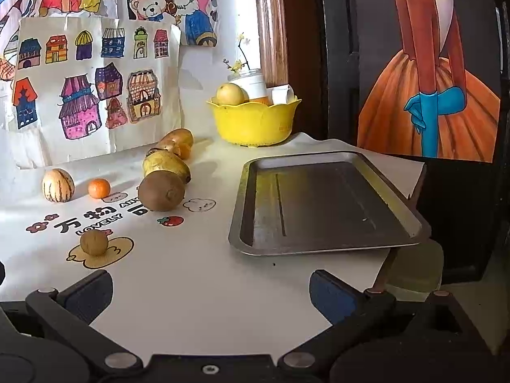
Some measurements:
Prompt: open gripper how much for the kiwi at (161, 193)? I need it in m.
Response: That'd be about 0.057 metres.

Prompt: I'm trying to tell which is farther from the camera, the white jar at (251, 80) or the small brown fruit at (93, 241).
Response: The white jar is deeper.

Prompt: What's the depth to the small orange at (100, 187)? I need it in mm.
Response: It's 421 millimetres away.

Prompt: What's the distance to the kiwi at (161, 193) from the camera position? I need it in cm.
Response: 35.6 centimetres from the camera.

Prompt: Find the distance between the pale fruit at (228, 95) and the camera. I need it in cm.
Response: Maybe 56.8 centimetres.

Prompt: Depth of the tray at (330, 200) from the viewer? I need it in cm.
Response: It's 36.0 centimetres away.

